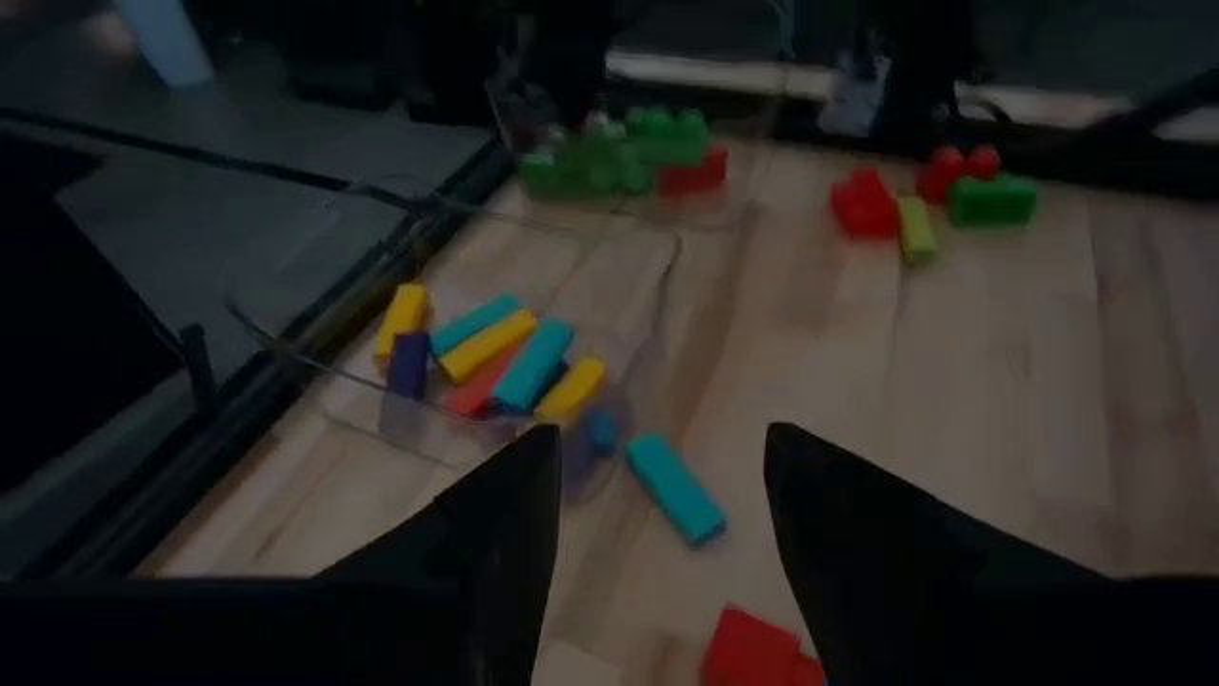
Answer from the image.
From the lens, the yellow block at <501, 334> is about 0.454 m away.
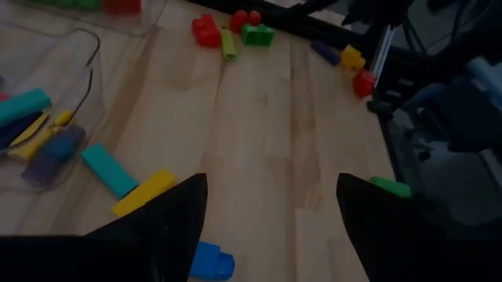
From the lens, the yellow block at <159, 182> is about 0.304 m away.
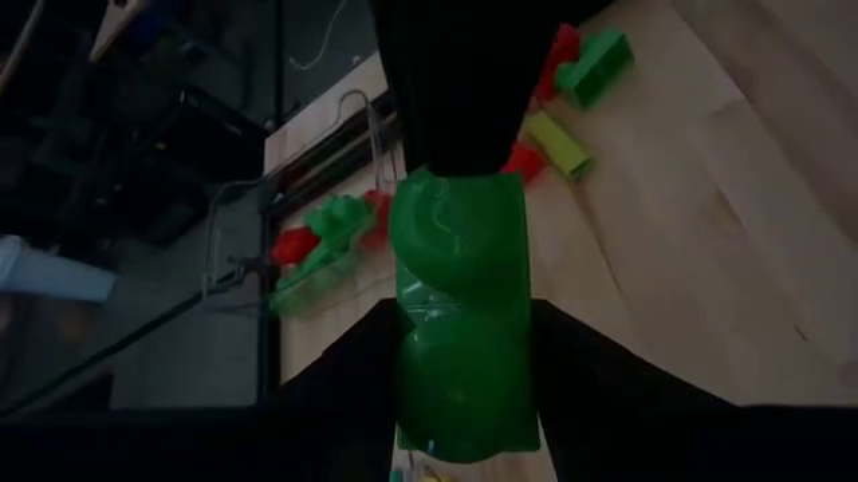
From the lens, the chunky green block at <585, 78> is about 0.375 m away.
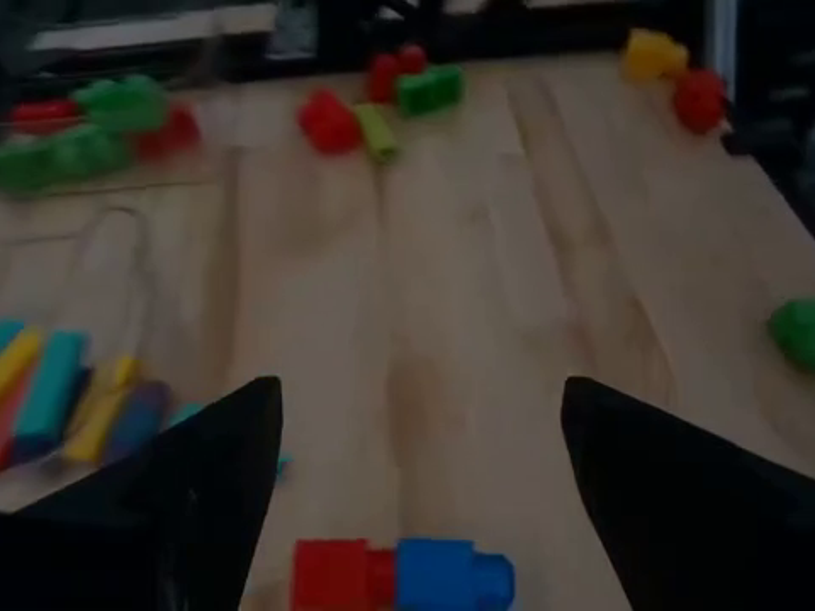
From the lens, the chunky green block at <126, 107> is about 0.488 m away.
